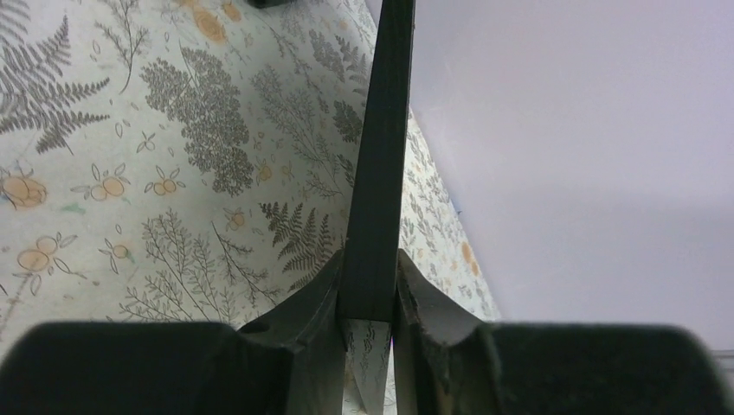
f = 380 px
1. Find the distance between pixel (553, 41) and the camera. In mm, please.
527mm
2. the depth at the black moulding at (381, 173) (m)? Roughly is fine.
0.13m
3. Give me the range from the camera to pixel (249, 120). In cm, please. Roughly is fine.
35cm
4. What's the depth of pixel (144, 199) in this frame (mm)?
256mm
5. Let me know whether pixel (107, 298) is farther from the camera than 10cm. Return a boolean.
true
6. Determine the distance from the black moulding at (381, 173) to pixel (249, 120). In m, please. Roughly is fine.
0.26m
